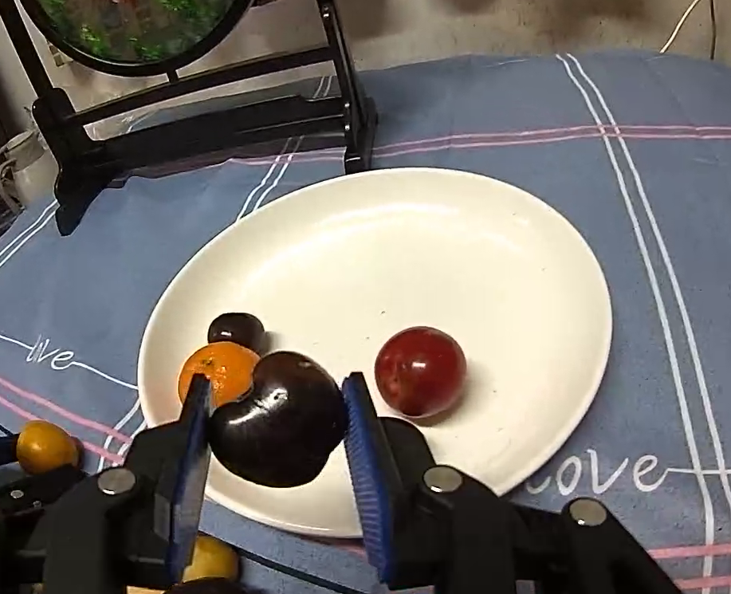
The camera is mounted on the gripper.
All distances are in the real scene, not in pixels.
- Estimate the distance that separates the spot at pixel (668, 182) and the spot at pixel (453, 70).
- The distance is about 30.8 cm.
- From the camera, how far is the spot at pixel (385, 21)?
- Roughly 94.7 cm from the viewpoint.
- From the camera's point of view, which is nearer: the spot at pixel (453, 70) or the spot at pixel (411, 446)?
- Closer: the spot at pixel (411, 446)
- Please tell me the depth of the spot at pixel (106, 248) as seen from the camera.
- Somewhere near 42.0 cm.
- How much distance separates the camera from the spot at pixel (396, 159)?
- About 41.3 cm from the camera.
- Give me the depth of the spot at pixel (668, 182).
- Roughly 29.9 cm from the viewpoint.
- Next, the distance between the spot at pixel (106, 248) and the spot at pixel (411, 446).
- I get 42.0 cm.
